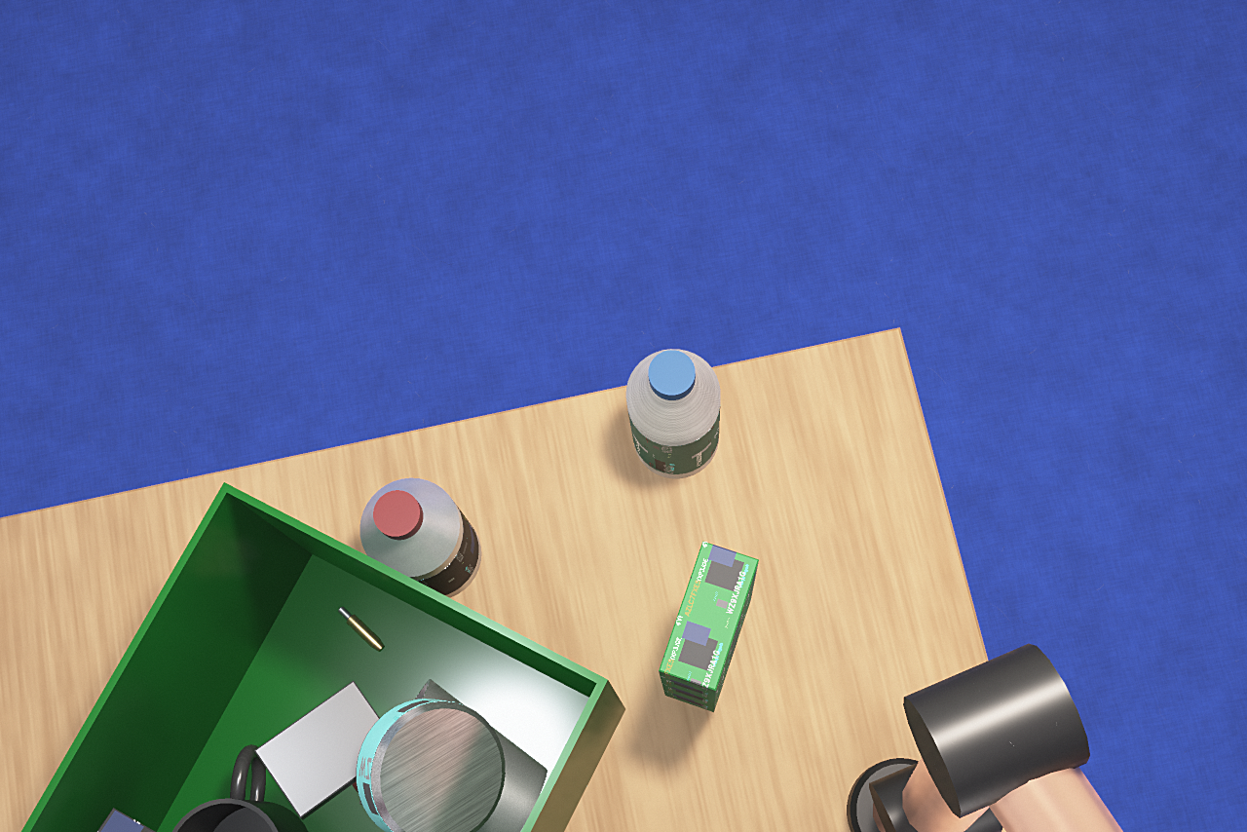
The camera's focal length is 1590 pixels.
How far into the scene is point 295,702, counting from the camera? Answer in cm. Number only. 113.8
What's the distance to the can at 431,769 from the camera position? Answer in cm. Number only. 93.6
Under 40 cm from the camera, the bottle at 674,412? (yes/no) no
